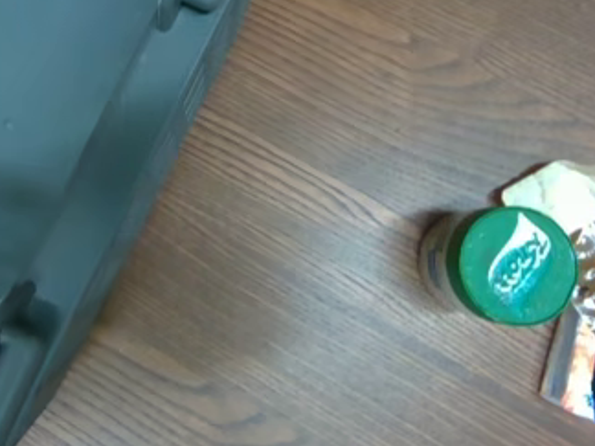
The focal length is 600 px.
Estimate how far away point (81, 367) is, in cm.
40.3
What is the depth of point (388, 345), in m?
0.40
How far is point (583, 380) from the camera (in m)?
0.37
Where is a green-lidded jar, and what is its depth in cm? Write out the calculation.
Location: (513, 263)
Endpoints: (502, 208), (502, 323)
Size in the image = 323 - 208 = 115 px
Real size ≈ 6.2 cm
Depth = focal length × real size / size in the image = 600 × 6.2 / 115 = 32.3 cm
